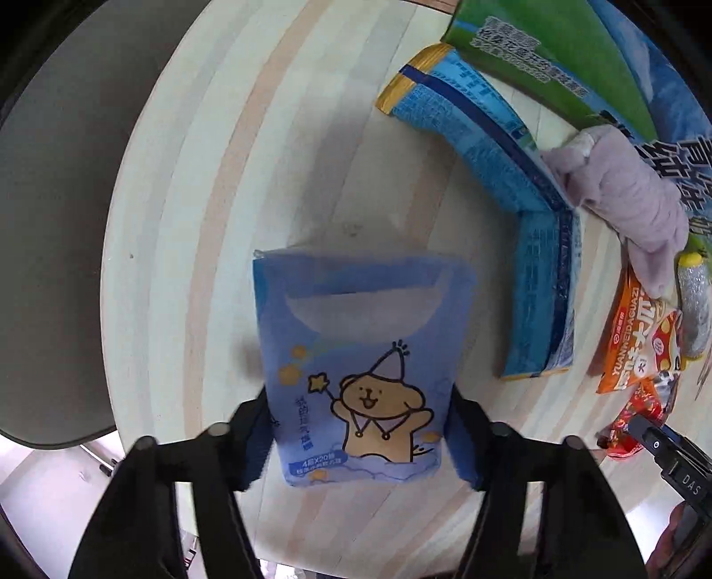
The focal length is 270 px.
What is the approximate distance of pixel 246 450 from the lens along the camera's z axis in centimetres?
6.9

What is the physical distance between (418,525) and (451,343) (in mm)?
133

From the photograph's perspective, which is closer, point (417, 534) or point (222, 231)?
point (222, 231)

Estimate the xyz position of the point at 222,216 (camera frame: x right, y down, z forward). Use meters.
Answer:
(-0.052, -0.033, 0.091)

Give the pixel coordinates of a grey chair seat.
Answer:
(54, 245)

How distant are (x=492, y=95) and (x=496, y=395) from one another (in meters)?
0.119

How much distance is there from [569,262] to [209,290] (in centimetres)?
13.6

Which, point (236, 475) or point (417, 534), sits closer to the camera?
point (236, 475)

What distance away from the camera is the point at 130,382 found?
0.105 meters

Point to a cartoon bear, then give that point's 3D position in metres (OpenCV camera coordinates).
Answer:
[380,434], at (0.008, 0.046, 0.088)

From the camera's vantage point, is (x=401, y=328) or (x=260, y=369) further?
(x=260, y=369)

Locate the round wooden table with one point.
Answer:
[200,222]

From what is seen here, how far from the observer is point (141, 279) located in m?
0.095

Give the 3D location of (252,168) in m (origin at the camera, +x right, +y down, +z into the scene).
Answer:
(-0.040, -0.050, 0.088)

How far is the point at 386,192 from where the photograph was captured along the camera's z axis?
0.090 meters

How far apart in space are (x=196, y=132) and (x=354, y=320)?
0.336 feet

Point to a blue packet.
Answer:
[511, 178]

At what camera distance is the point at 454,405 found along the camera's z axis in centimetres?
8.8

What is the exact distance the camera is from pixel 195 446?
0.214 feet

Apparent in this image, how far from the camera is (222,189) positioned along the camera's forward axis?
0.293 feet

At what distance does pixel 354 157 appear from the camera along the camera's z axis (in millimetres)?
88
